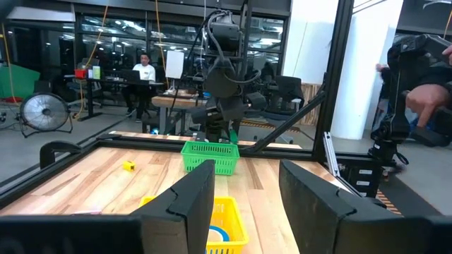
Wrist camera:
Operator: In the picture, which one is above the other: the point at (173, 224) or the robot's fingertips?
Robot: The robot's fingertips appear above the point at (173, 224) in the picture.
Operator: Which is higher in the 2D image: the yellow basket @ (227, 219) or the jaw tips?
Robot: In the 2D image, the jaw tips appear higher than the yellow basket @ (227, 219).
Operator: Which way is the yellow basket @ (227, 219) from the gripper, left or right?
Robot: Looks like left.
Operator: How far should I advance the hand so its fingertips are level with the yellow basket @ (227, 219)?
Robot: Looks like 21.5 cm.
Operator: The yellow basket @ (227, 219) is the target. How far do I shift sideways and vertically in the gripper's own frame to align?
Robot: The gripper should go 1.2 cm to the left and 22.0 cm down.
